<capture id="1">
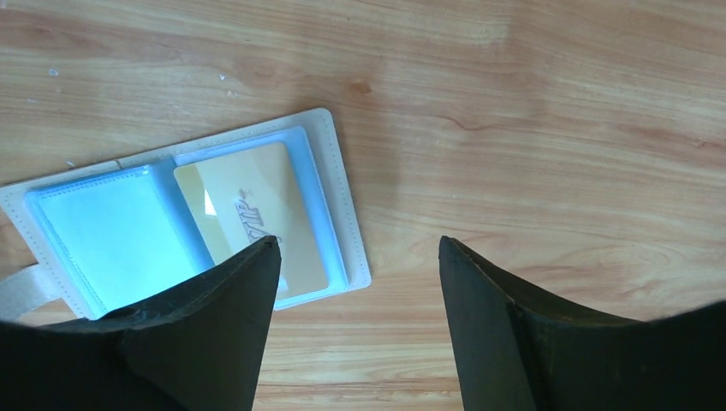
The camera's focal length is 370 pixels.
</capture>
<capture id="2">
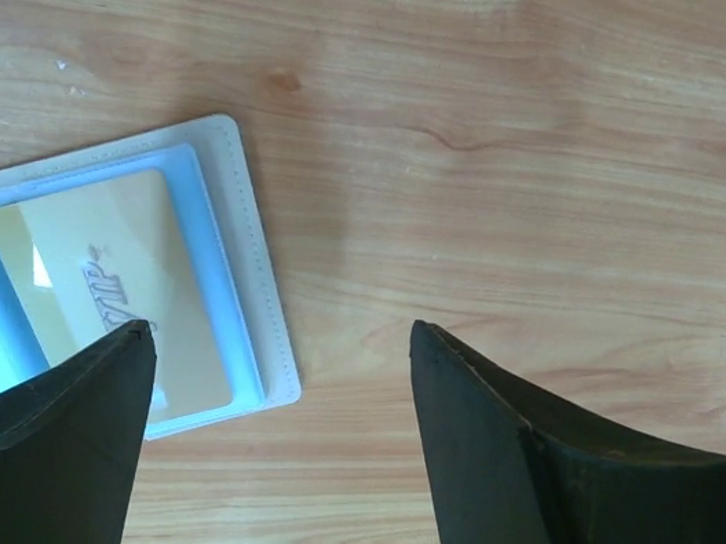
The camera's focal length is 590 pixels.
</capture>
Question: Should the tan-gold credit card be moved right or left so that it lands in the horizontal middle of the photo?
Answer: Right.

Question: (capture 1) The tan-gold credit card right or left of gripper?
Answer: Left.

